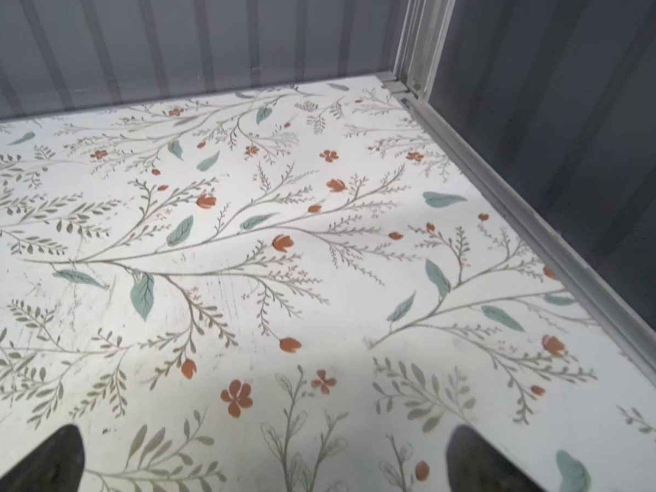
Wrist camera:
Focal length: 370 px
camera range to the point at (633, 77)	27.5 cm
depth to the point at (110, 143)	32.2 cm
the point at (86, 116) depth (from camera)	35.0 cm
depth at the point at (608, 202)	30.5 cm
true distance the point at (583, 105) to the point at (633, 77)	3.6 cm
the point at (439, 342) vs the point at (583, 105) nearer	the point at (439, 342)
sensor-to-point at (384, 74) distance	48.2 cm
